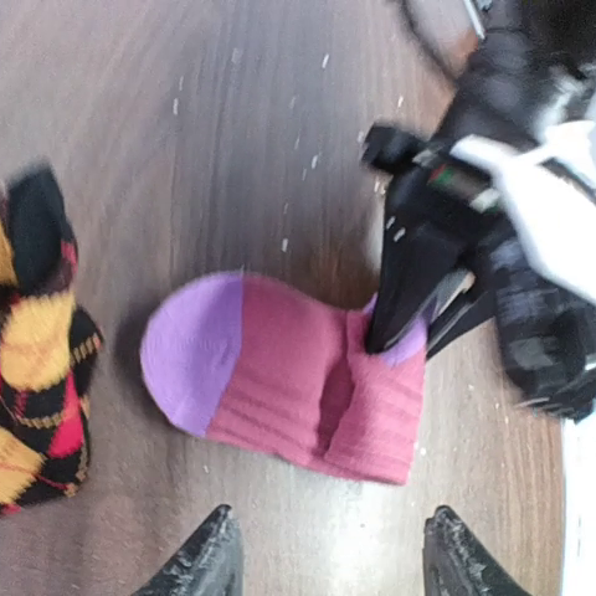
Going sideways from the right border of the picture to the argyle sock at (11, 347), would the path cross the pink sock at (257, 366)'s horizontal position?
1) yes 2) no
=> 1
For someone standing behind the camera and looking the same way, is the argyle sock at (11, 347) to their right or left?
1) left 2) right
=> 1
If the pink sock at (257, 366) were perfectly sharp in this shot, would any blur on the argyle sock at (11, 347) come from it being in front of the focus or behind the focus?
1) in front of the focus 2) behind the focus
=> 1
